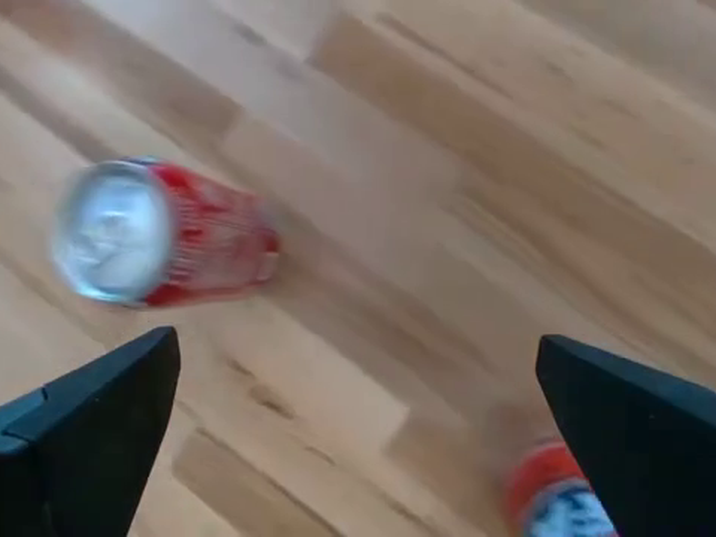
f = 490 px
[request] Jaw opening for the cola can? In inches, please.
[reply] 2.3 in
[request] the depth at the cola can? In inches, please.
[reply] 7.4 in
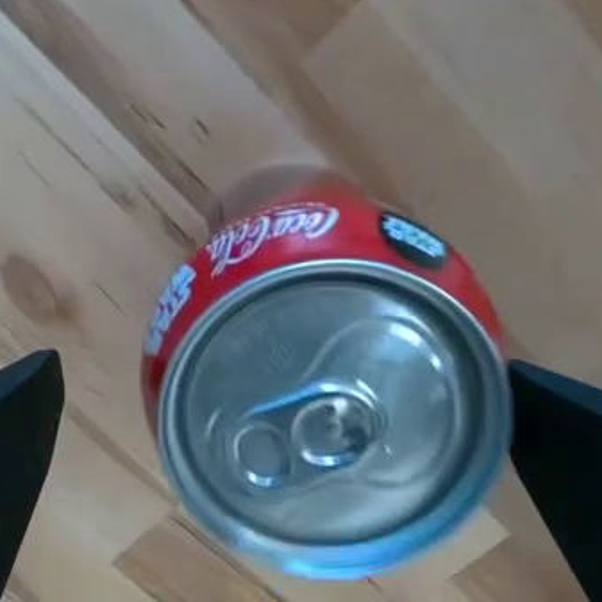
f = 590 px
[request] Jaw opening for the red Coca-Cola can? In inches, please.
[reply] 2.5 in
[request] the depth at the red Coca-Cola can? In inches, please.
[reply] 3.5 in
